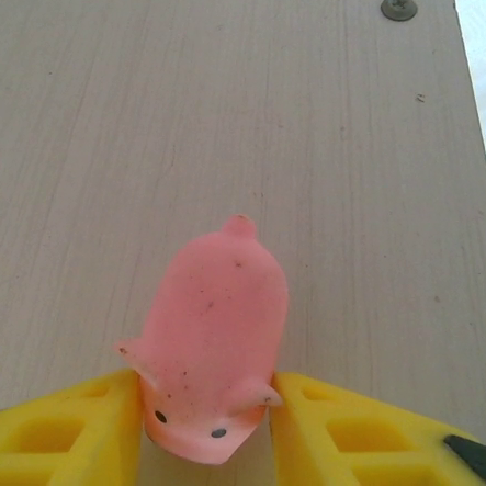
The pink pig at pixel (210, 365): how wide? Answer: 27 millimeters
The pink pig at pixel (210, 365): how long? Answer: 42 millimeters
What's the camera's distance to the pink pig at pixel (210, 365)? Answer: 76 millimeters
